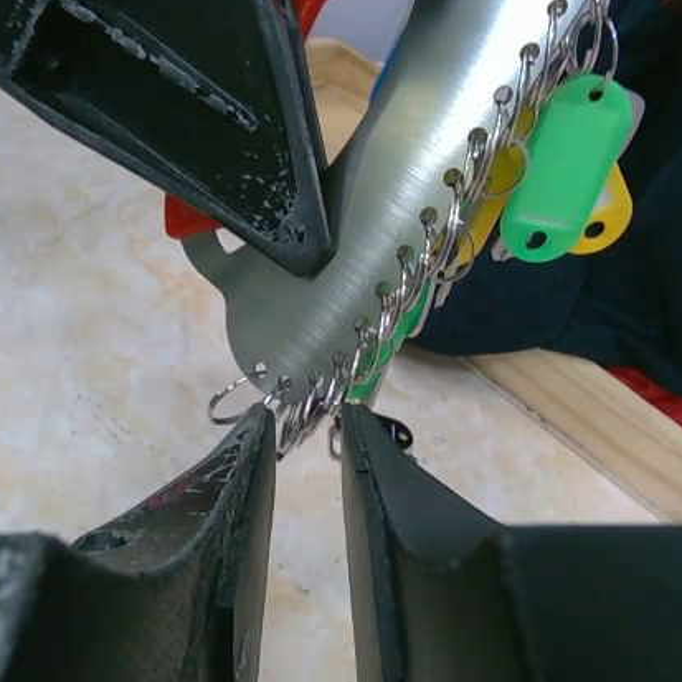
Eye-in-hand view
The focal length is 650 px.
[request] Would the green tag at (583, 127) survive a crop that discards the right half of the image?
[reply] no
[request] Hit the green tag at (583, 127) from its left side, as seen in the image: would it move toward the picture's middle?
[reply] no
